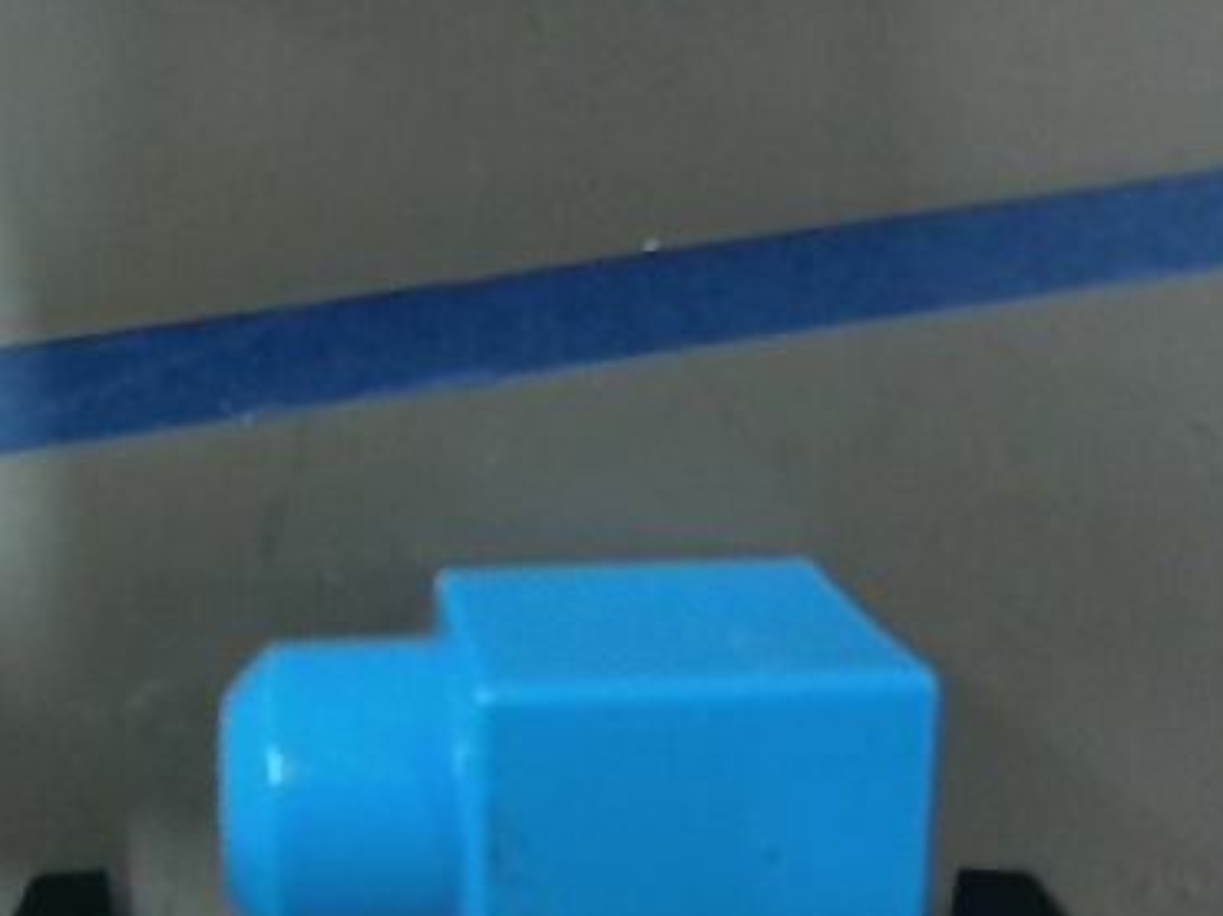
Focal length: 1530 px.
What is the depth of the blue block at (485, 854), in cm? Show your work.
True size ≈ 5.7 cm
Opposite edges: (226, 854), (923, 854)
Apparent size = 923 − 226 = 697 px
Distance = focal length × true size ÷ apparent size = 1530 × 5.7 ÷ 697 = 12.5 cm
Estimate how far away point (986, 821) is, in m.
0.16
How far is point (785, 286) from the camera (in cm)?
15.1
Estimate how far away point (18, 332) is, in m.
0.14
